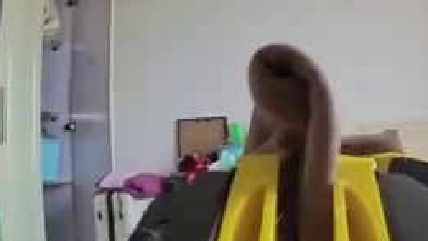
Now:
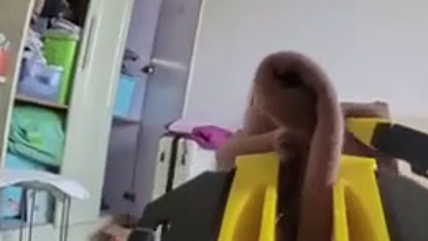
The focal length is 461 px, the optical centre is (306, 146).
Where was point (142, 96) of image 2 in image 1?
[69, 155]
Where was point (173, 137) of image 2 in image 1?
[106, 194]
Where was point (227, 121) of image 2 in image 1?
[158, 167]
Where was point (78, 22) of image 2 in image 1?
out of view
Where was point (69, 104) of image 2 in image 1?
out of view
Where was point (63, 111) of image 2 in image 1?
out of view
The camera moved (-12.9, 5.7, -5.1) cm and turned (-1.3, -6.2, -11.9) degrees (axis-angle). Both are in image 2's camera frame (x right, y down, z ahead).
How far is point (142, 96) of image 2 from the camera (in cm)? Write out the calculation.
Same point in image 1: (69, 155)
Lens distortion: too large to triangulate
Depth by eye ~ 360.0 cm
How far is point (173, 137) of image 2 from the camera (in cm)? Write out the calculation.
Same point in image 1: (106, 194)
Lens distortion: too large to triangulate
Depth by eye ~ 313.1 cm
